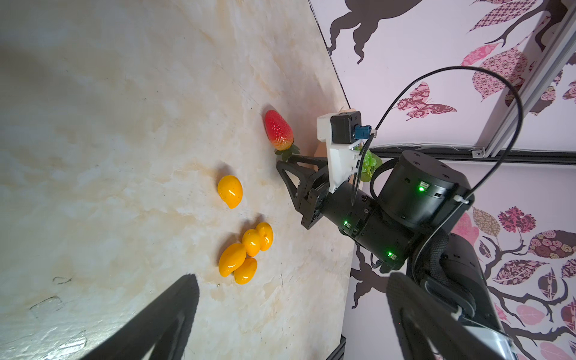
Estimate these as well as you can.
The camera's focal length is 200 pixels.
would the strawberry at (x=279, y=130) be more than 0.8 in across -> yes
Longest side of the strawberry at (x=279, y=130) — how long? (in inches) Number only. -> 3.1
